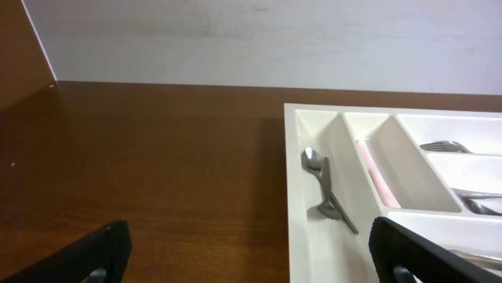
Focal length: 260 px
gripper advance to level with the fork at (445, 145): 290 mm
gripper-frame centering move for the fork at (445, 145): Right: 308 mm; down: 111 mm
